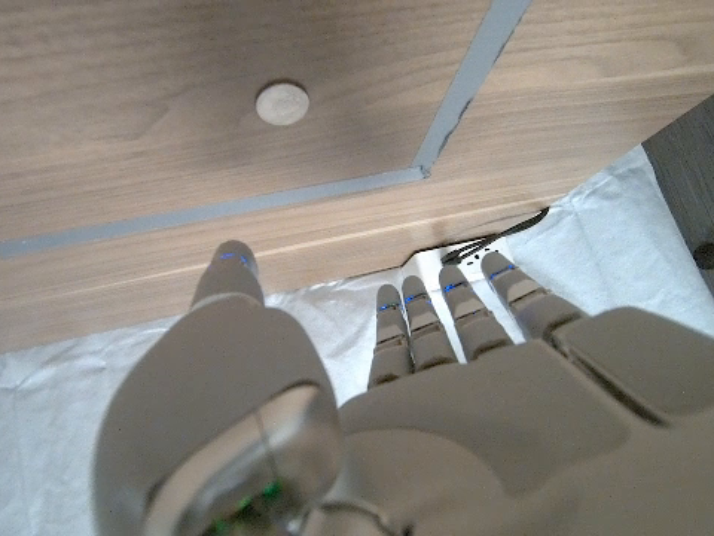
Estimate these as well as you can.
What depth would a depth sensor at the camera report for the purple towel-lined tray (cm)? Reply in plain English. This photo doesn't show any purple towel-lined tray.
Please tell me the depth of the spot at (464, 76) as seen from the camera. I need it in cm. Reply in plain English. It's 16.7 centimeters away.
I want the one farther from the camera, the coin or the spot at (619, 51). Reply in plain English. The spot at (619, 51) is further away.
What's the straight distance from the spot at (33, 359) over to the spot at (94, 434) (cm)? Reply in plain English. roughly 12.5 centimeters
